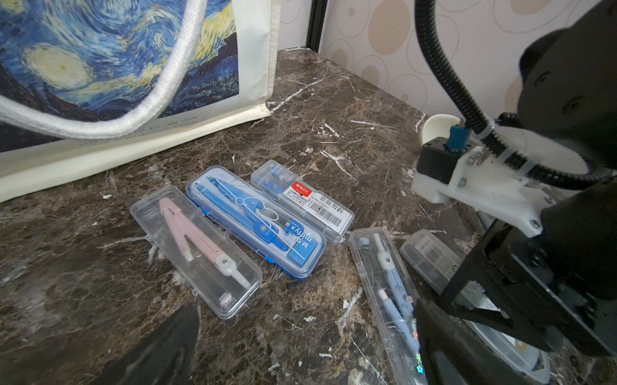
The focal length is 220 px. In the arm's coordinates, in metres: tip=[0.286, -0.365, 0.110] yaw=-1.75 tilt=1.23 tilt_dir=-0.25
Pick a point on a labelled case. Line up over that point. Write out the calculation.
Labelled case: at (281, 237)
Going straight down, the gripper lands at: (283, 354)
Error right in the image ≈ -0.009 m
Error up in the image ≈ 0.085 m
Image right, in the arm's axes = (cos(yaw), sin(yaw)) = (cos(-1.75), sin(-1.75)) = (-0.178, -0.984)
Image up, in the arm's axes = (-sin(yaw), cos(yaw)) = (0.984, -0.178)
Move = error right × image right + error up × image up = -0.009 × (-0.178, -0.984) + 0.085 × (0.984, -0.178) = (0.085, -0.006) m
Goal = tip + move = (0.286, -0.365) + (0.085, -0.006) = (0.371, -0.371) m
Distance to move = √(0.085² + (-0.006)²) = 0.085 m
Lined up before the move (within 0.02 m)? 0.085 ≥ 0.02, so no
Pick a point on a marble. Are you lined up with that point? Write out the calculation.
Marble: at (88, 290)
Going straight down, the gripper lands at: (283, 354)
Error right in the image ≈ -0.157 m
Error up in the image ≈ 0.035 m
Image right, in the arm's axes = (cos(yaw), sin(yaw)) = (cos(-1.75), sin(-1.75)) = (-0.178, -0.984)
Image up, in the arm's axes = (-sin(yaw), cos(yaw)) = (0.984, -0.178)
Move = error right × image right + error up × image up = -0.157 × (-0.178, -0.984) + 0.035 × (0.984, -0.178) = (0.062, 0.148) m
Goal = tip + move = (0.286, -0.365) + (0.062, 0.148) = (0.348, -0.217) m
Distance to move = √(0.062² + 0.148²) = 0.160 m
Lined up (within 0.02 m)? 0.160 ≥ 0.02, so no
